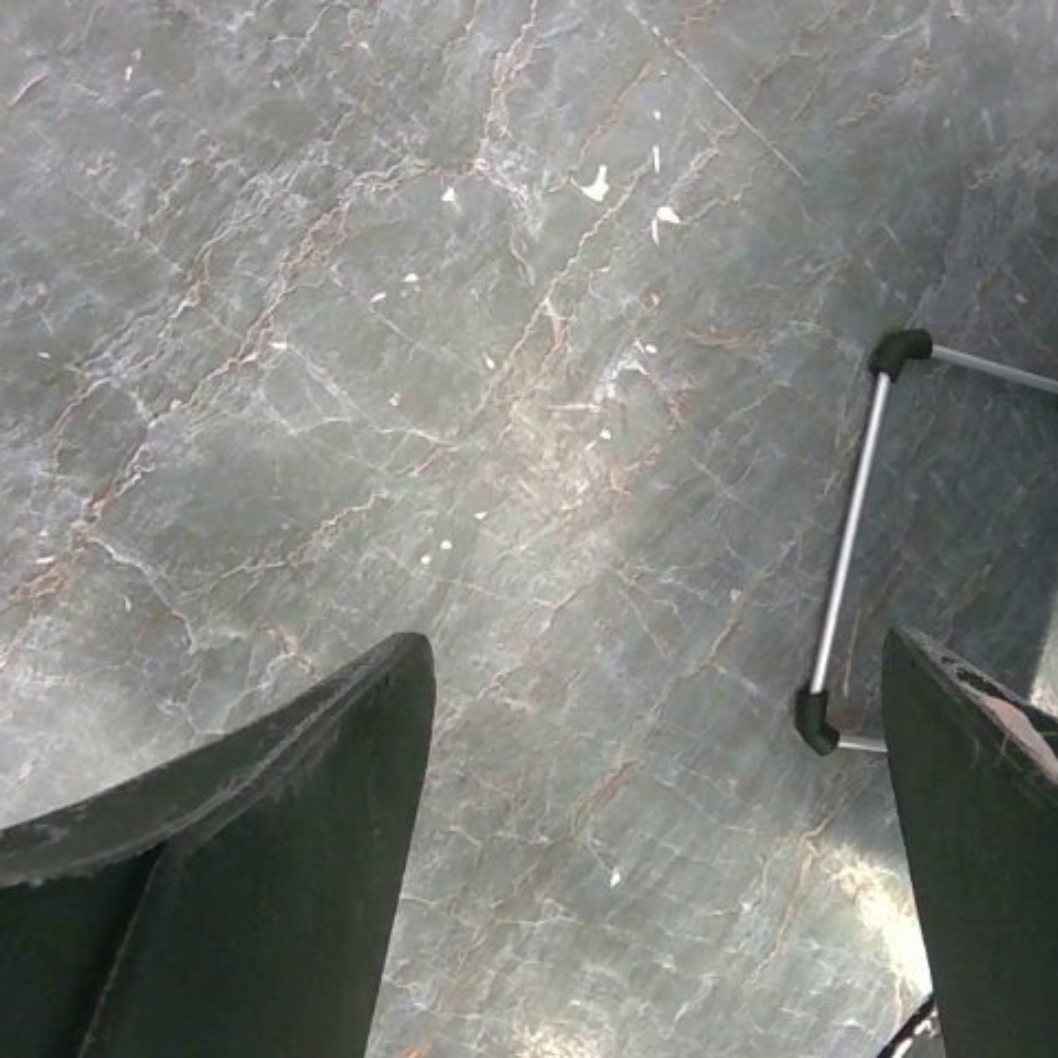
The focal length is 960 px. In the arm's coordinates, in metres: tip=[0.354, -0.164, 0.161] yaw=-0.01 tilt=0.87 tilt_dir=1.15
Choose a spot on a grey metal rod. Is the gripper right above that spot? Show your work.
Grey metal rod: pixel (944, 353)
Spot straight below the gripper: (439, 544)
Error right in the picture ≈ 0.189 m
Error up in the picture ≈ 0.062 m
Picture right, in the arm's axes = (cos(yaw), sin(yaw)) = (cos(-0.01), sin(-0.01)) = (1.000, -0.010)
Picture up, in the arm's axes = (-sin(yaw), cos(yaw)) = (0.010, 1.000)
Move = error right × picture right + error up × picture up = 0.189 × (1.000, -0.010) + 0.062 × (0.010, 1.000) = (0.190, 0.060) m
New position = tip + move = (0.354, -0.164) + (0.190, 0.060) = (0.544, -0.104) m
Distance to move = √(0.190² + 0.060²) = 0.199 m
Lined up (within 0.02 m)? 0.199 ≥ 0.02, so no
